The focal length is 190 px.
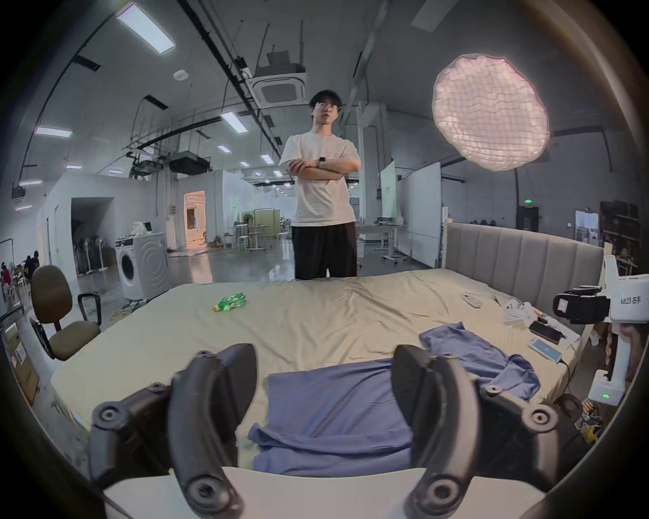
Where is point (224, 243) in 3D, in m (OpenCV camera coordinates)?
(-3.462, -0.573, 6.102)

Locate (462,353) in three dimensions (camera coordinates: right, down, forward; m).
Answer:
(0.402, 0.273, 0.425)

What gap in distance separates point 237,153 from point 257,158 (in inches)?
33.69

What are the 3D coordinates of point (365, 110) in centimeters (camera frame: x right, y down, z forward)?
(97.4, -360.3, 367.5)

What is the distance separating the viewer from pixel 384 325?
650mm

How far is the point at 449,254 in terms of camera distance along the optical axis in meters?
1.236

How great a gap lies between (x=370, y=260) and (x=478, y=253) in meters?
3.004

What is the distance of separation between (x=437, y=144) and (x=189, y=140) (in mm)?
9638

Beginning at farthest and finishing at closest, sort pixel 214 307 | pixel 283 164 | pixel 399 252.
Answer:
pixel 399 252
pixel 283 164
pixel 214 307

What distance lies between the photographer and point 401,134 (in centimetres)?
594.1

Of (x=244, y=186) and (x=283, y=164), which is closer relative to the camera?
(x=283, y=164)

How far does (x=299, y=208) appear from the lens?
1.055 metres

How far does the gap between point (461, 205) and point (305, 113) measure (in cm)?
729.4

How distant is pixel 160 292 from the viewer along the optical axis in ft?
6.602

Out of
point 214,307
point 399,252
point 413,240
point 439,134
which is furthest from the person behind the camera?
point 439,134

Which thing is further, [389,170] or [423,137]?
[423,137]

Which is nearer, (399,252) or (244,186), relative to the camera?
(399,252)

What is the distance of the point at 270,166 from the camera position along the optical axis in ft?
23.219

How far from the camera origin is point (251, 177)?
705.7 centimetres

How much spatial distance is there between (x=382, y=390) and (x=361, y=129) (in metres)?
7.051

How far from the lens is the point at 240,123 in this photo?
3.709 metres

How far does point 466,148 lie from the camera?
39.89 inches

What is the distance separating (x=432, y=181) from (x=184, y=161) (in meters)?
7.250
